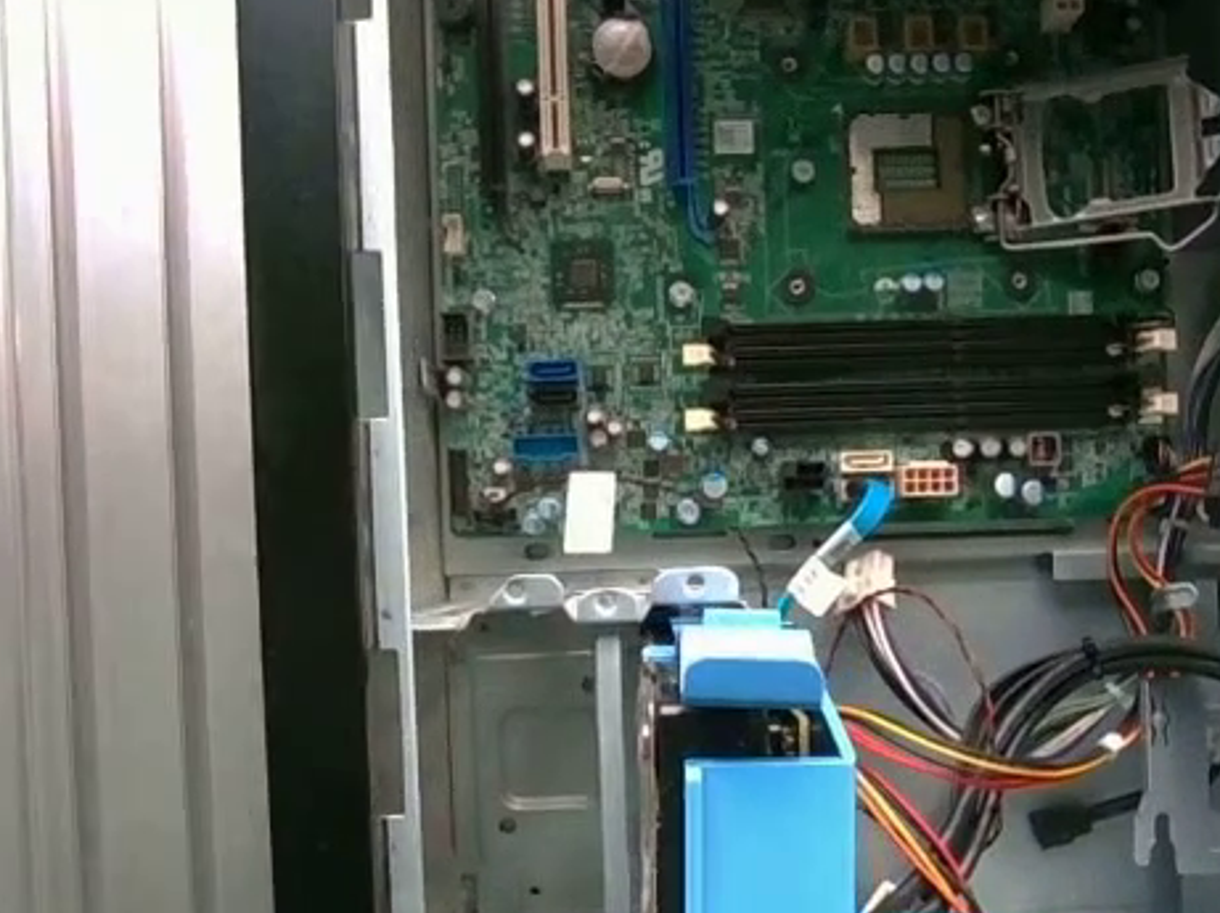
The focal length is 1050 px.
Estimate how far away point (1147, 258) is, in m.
0.347
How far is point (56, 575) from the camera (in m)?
0.364
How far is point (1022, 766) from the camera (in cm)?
29.1
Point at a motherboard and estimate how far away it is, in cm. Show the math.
Pixel: (811, 199)
Edge pixels: (440, 229), (1170, 220)
Size in the image = √((1170 - 440)² + (229 - 220)²) = 730 px
Physical size ≈ 23.6 cm
Depth = focal length × physical size / size in the image = 1050 × 23.6 / 730 = 33.9 cm
